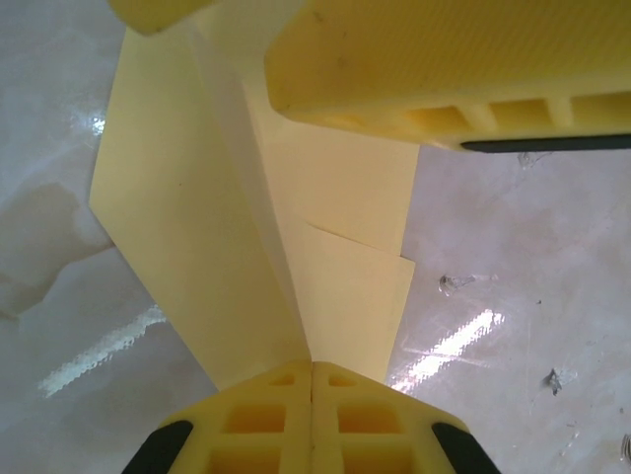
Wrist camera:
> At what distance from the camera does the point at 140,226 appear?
~11.1 cm
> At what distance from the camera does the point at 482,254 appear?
~13.1 cm
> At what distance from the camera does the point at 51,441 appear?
~10.8 cm
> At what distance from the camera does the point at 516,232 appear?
~13.4 cm
